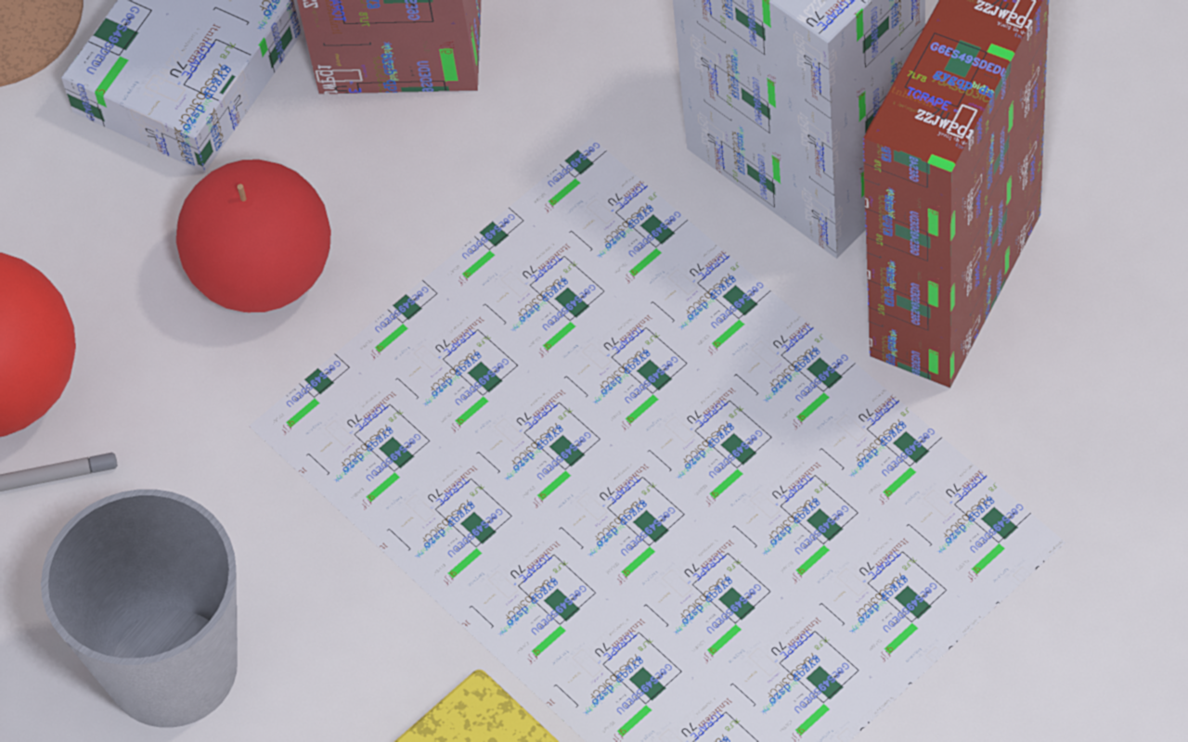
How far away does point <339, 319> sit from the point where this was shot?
roughly 1.91 metres

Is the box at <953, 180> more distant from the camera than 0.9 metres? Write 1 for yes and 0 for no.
1

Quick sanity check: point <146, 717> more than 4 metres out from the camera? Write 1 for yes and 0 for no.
0

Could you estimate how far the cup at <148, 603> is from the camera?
roughly 1.84 metres

